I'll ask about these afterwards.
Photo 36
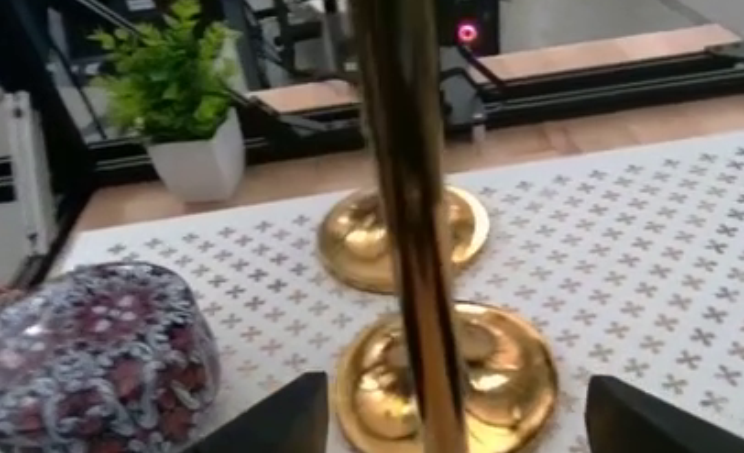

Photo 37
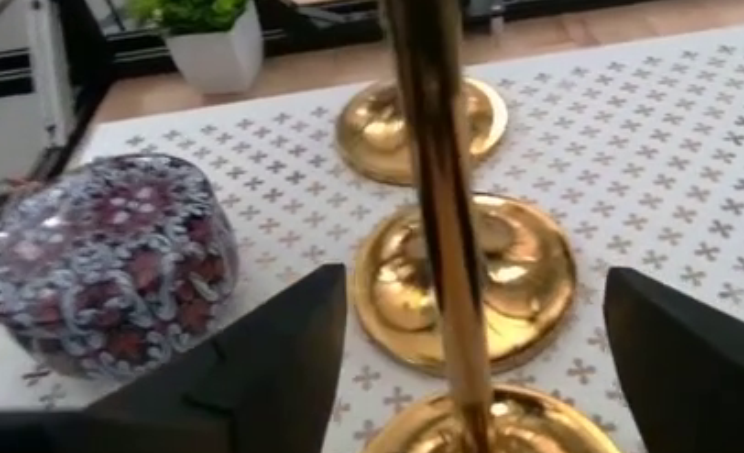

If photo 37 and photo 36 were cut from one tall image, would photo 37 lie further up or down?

down

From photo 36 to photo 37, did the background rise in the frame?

yes

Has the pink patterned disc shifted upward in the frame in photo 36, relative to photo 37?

no

